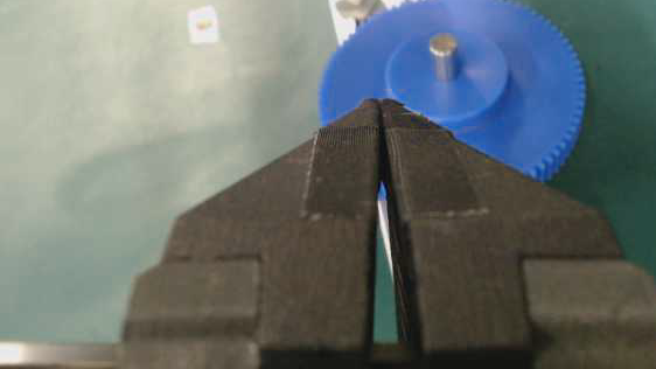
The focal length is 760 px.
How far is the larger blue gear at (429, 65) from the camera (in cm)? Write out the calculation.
Real span ≈ 11.9 cm
Edges: (345, 43), (584, 106)
Span in pixels = √((584 - 345)² + (106 - 43)²) = 247 px
Distance from the camera = focal length · real span / span in pixels = 760 · 11.9 / 247 = 36.6 cm
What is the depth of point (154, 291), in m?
0.084
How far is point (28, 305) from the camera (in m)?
0.375
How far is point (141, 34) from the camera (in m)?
0.484
